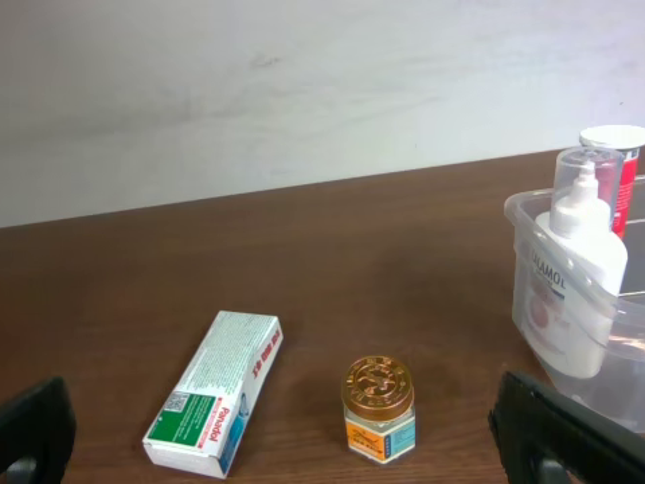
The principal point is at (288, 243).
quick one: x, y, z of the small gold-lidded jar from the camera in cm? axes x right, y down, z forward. (4.9, 7.7, 24.1)
